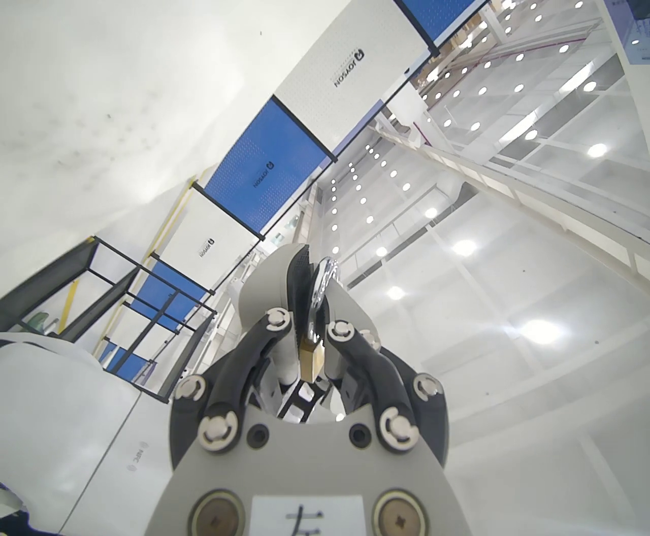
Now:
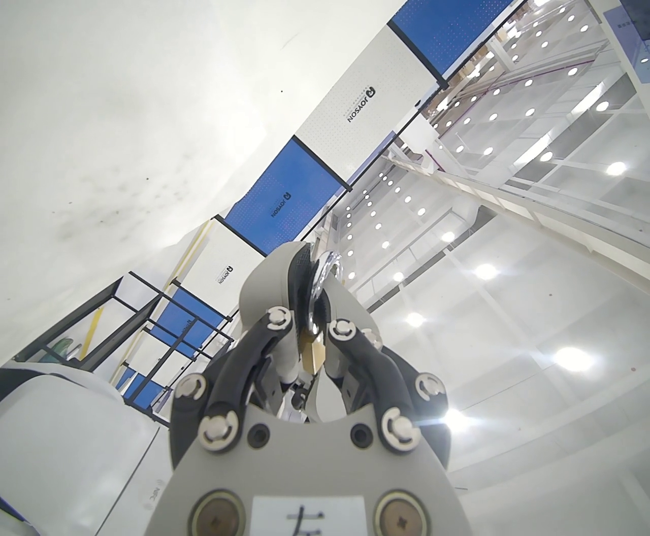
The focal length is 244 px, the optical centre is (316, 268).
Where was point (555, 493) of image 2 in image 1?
[519, 453]
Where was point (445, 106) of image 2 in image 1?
[435, 77]
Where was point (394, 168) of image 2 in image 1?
[381, 141]
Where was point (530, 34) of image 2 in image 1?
[524, 6]
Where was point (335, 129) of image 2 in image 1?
[321, 94]
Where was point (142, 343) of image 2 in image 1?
[123, 318]
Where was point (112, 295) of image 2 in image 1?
[87, 268]
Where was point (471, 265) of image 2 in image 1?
[451, 241]
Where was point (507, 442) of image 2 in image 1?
[475, 405]
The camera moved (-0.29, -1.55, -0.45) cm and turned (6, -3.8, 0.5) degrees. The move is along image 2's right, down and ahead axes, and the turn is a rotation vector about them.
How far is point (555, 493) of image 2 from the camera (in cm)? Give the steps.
In image 1: (519, 453)
Lens distortion: too large to triangulate
Estimated depth: about 332.1 cm
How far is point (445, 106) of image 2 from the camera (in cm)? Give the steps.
In image 1: (435, 77)
Lens distortion: too large to triangulate
Estimated depth: about 650.5 cm
